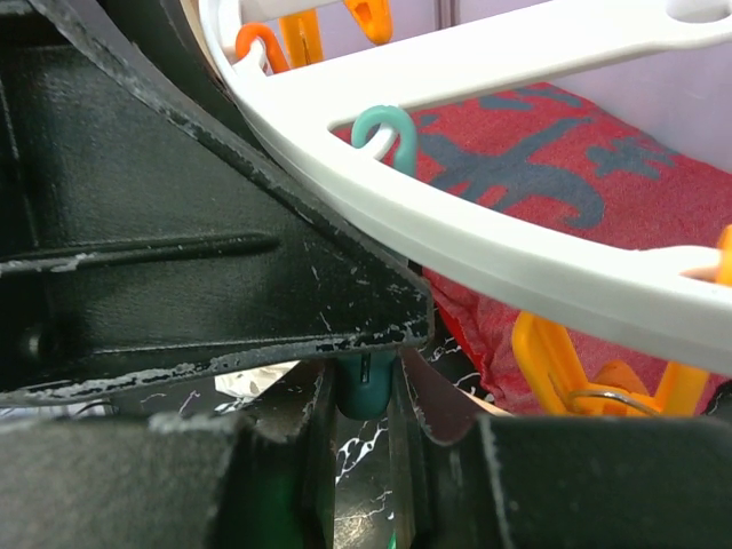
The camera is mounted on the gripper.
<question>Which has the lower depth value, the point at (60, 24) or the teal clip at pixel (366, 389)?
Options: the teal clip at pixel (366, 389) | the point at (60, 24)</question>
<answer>the point at (60, 24)</answer>
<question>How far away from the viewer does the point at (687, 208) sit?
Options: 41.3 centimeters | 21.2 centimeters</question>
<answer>41.3 centimeters</answer>
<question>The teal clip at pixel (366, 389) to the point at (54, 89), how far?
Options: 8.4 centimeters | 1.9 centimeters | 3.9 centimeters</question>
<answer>8.4 centimeters</answer>
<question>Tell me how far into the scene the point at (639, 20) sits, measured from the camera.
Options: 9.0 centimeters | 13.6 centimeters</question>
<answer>9.0 centimeters</answer>
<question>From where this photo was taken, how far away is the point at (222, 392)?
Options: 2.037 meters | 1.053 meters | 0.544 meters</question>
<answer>0.544 meters</answer>
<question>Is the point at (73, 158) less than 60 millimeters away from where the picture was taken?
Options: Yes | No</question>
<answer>No</answer>
